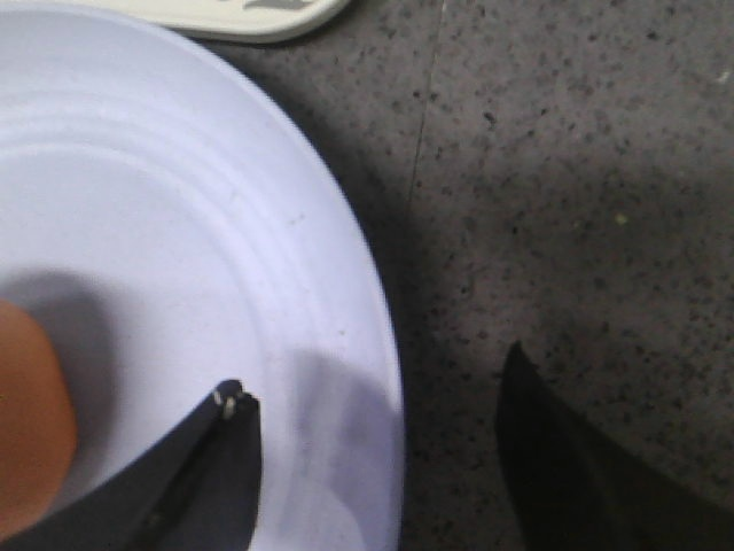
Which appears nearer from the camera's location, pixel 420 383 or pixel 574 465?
pixel 574 465

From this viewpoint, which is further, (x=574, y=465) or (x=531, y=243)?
(x=531, y=243)

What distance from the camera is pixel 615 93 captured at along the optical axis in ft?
0.509

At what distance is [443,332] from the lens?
5.93 inches

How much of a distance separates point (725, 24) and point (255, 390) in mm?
161

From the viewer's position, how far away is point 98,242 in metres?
0.165

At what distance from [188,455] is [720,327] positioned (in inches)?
5.03

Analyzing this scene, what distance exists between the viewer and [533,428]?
91 mm

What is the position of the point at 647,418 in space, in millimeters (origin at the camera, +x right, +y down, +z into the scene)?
(69, 38, 139)

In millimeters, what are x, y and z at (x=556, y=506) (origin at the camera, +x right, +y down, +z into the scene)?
(28, 36, 83)

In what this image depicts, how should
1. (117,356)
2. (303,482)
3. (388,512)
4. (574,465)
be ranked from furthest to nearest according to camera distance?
1. (117,356)
2. (303,482)
3. (388,512)
4. (574,465)

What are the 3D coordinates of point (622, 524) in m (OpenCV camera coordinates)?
(0.029, 0.030, 0.064)

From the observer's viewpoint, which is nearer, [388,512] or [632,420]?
[388,512]

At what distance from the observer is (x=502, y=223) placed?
0.502 feet

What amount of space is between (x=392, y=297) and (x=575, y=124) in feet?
0.225

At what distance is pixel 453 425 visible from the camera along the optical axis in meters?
0.146

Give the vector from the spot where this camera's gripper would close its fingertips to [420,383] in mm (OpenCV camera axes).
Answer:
(12, 0, 33)

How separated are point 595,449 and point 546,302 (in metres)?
0.069

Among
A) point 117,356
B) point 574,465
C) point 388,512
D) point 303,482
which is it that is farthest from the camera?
point 117,356

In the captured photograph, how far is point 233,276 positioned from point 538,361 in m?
0.084

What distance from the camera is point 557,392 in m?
0.143

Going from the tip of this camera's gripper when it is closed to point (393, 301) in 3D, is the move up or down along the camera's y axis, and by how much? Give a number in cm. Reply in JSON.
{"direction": "up", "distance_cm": 2.1}

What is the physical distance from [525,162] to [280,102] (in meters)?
0.074

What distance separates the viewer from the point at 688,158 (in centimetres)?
14.9

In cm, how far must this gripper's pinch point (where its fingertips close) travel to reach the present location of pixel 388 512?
1.9

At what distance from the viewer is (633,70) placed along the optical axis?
0.510 ft

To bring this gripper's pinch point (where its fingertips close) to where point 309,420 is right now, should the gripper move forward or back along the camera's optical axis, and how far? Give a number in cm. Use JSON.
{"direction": "forward", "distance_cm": 2.5}
